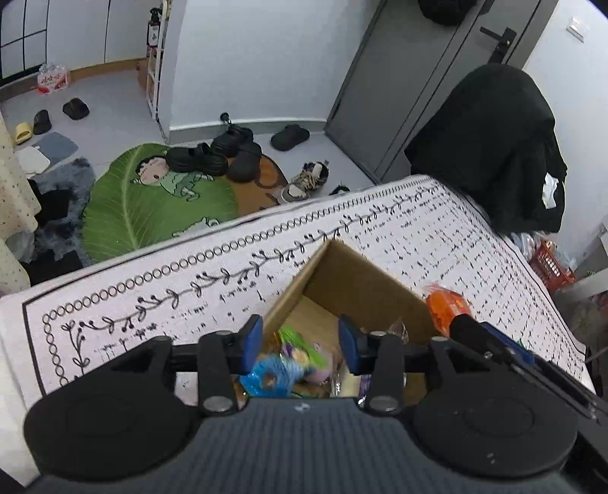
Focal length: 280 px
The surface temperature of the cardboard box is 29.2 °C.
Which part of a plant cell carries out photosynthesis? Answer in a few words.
The chloroplast
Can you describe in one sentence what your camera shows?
My gripper is over an open cardboard box holding small packaged items, on a table with a patterned white cloth, with shoes, a green leaf-shaped rug and a grey door beyond it.
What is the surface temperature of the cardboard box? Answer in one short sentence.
The cardboard box has a surface temperature of 29.2 °C.
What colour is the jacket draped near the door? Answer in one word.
Black
please estimate depth for the open cardboard box @ column 364, row 281
Answer in centimetres. Digits only.
26.1
I need the depth offset of the surface at column 260, row 64 relative to the surface at column 183, row 471, please. Answer in centimetres. Digits only.
99.7
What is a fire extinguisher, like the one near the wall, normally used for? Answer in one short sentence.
It is used to put out small fires.
whats closer to the camera the patterned white cloth @ column 151, row 288 or the green leaf rug @ column 151, row 201
patterned white cloth
